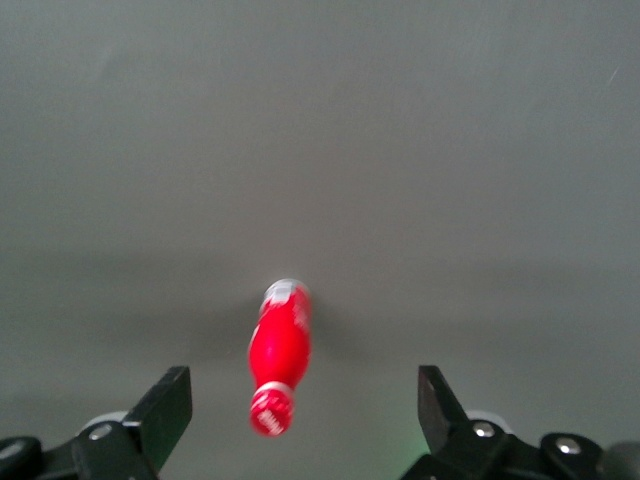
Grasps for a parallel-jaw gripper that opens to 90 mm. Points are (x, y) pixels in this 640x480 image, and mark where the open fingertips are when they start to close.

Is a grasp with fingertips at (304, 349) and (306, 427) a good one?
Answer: No

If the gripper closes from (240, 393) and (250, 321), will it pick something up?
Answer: No

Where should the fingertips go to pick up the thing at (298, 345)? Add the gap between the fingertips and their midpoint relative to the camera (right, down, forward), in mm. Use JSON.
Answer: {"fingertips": [[245, 400], [302, 392]], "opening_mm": 42, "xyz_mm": [-36, 112, 277]}

